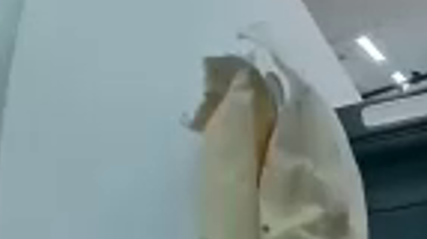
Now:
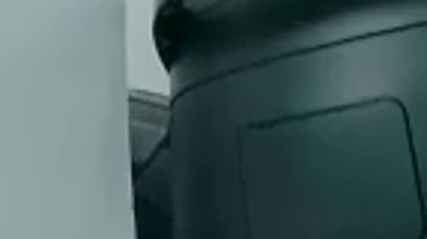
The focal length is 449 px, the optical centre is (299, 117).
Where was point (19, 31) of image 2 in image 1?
[130, 204]
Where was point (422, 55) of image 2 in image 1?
out of view
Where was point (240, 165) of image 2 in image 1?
out of view
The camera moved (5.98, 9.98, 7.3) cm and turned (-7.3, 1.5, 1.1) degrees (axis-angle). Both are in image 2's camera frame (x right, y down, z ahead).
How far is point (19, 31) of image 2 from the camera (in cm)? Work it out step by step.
Same point in image 1: (130, 204)
Lens distortion: too large to triangulate
Depth ≈ 32.1 cm
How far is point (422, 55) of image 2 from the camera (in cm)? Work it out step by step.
Same point in image 1: out of view, so can't triangulate
Depth ≈ 38.0 cm
